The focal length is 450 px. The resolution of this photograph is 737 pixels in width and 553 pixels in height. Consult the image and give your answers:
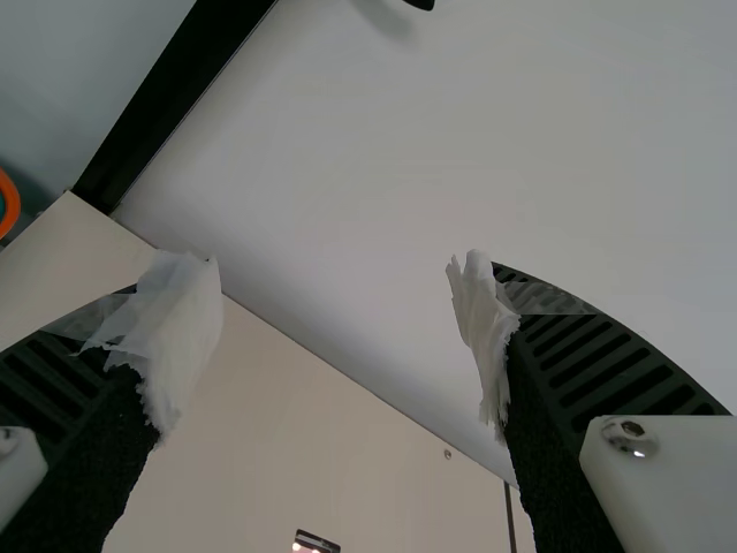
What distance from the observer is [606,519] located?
0.201 ft

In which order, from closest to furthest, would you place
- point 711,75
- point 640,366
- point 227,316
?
1. point 640,366
2. point 711,75
3. point 227,316

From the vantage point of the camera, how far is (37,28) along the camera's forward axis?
0.393m

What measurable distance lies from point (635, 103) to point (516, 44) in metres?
0.117

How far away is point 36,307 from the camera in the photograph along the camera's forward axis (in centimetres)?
38.2

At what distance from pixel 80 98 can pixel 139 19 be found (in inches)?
4.42

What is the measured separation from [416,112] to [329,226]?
15.8 centimetres

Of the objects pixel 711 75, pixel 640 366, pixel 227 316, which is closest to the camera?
pixel 640 366

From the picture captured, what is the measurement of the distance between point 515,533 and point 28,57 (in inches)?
34.87

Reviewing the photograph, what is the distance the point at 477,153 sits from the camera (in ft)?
1.396

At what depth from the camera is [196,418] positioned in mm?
437

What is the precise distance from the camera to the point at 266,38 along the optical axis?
0.377 meters

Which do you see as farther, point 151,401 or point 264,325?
point 264,325

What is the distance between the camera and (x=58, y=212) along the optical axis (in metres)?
0.433

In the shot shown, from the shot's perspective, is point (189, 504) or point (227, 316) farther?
point (227, 316)

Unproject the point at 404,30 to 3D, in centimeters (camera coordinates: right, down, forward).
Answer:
(2.9, -19.4, 36.3)

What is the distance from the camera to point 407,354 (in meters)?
0.625

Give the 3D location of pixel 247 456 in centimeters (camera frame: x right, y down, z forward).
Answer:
(-12.5, 19.2, 45.8)

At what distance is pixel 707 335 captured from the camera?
54.4cm

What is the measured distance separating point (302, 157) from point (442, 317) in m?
0.266

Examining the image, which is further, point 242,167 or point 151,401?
point 242,167

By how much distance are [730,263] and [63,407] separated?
58.9 centimetres

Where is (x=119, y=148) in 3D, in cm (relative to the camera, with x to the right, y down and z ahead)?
(-23.3, -11.3, 41.7)
